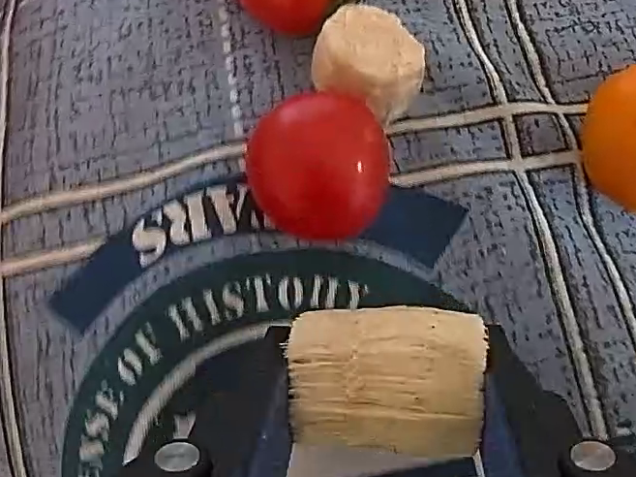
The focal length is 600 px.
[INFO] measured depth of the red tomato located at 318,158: 12.3 centimeters
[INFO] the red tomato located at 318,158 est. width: 3.1 centimeters
